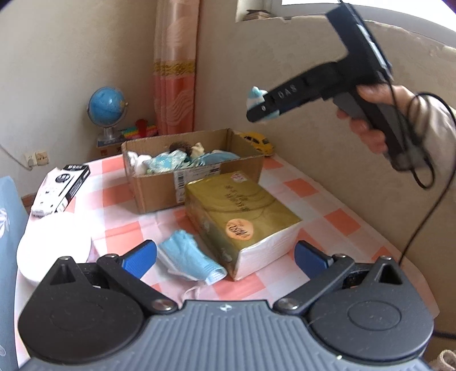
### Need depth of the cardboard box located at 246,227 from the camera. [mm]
about 221 mm

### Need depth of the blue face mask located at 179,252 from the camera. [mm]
about 222 mm

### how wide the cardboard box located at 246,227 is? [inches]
about 4 in

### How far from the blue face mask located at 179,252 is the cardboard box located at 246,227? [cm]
about 8 cm

